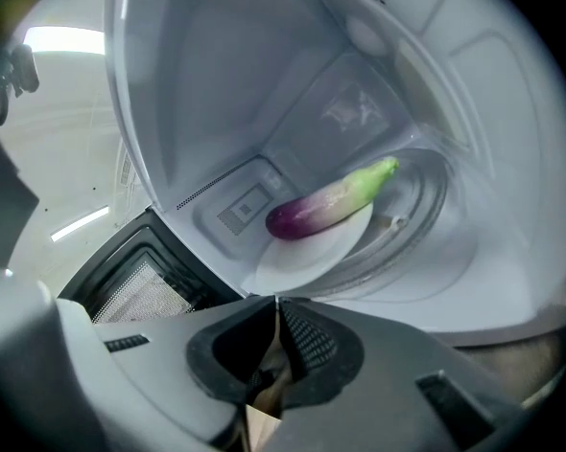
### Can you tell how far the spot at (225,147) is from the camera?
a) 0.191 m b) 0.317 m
a)

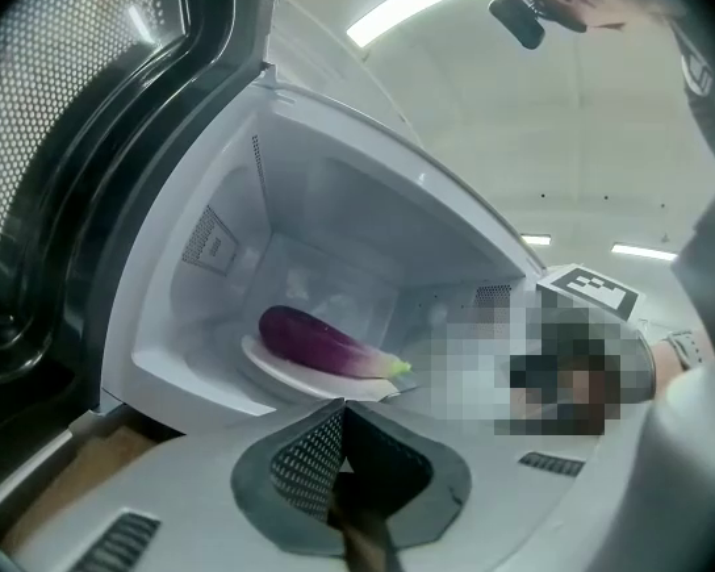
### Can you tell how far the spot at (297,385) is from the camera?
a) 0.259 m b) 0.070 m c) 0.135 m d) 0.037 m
c)

